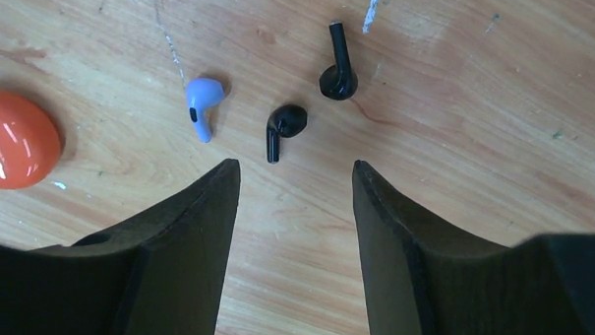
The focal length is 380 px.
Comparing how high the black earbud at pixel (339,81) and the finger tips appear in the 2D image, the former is higher.
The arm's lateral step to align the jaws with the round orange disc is 5 in to the left.
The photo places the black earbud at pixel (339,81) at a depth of 6 in.
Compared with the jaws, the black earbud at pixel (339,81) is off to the right.
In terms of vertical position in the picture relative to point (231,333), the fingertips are further up.
